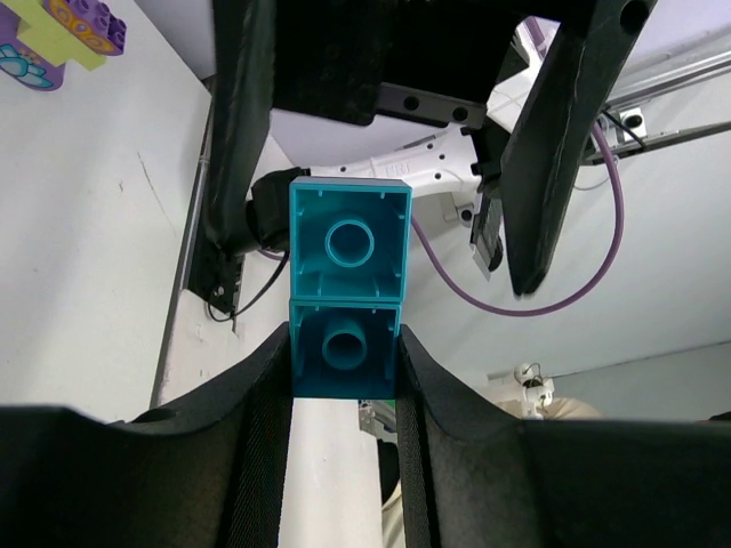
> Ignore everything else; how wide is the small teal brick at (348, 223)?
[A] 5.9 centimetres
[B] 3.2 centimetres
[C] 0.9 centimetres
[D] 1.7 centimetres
[B]
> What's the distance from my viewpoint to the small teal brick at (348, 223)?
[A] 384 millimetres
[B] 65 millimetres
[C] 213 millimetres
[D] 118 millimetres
[D]
